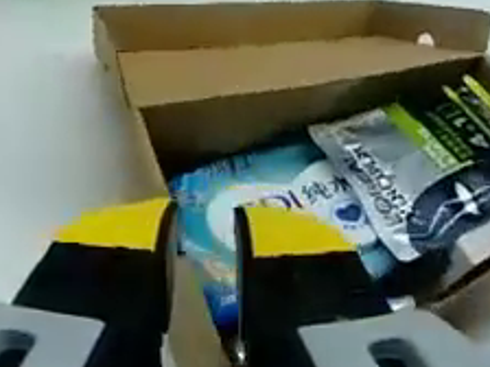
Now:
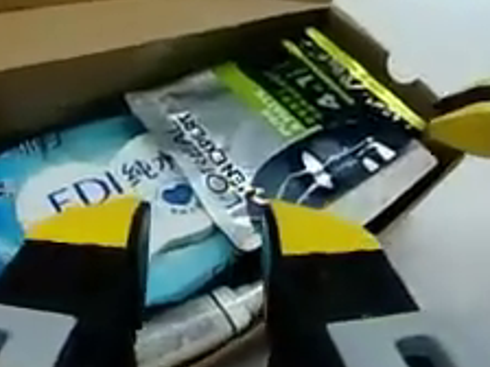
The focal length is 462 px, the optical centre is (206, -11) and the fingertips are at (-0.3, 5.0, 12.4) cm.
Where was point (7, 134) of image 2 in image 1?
[201, 154]
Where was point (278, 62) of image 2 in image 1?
[438, 104]
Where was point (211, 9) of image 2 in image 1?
[379, 55]
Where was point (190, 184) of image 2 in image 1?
[361, 205]
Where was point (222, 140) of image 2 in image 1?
[389, 169]
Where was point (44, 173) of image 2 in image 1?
[233, 189]
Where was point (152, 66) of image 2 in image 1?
[332, 103]
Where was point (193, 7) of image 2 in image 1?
[363, 53]
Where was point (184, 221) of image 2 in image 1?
[354, 236]
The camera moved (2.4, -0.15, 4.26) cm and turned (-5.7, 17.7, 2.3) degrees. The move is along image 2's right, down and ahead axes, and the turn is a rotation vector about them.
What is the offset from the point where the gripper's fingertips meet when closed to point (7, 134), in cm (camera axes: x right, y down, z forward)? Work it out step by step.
Same point in image 1: (201, 154)
Lens distortion: too large to triangulate
Depth by eye: about 22.2 cm
Right of the camera: about -10.6 cm
Down from the camera: about 7.7 cm
Offset = (right, down, depth) - fingertips = (-10.6, 7.7, 22.2) - (-0.3, 5.0, 12.4) = (-10.3, 2.7, 9.8) cm
Is that point where the fingertips would close? no
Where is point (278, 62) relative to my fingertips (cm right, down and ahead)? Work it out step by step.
Same point in image 1: (438, 104)
Lens distortion: too large to triangulate
Depth by eye: about 30.8 cm
Right of the camera = (x - centre x) * depth / focal length = (278 - 206) * 30.8 / 462 = 4.8 cm
Down from the camera = (y - centre y) * depth / focal length = (62 - (-11)) * 30.8 / 462 = 4.9 cm
Offset = (right, down, depth) - fingertips = (4.8, 4.9, 30.8) - (-0.3, 5.0, 12.4) = (5.1, -0.1, 18.4) cm
Is that point where the fingertips would close? no
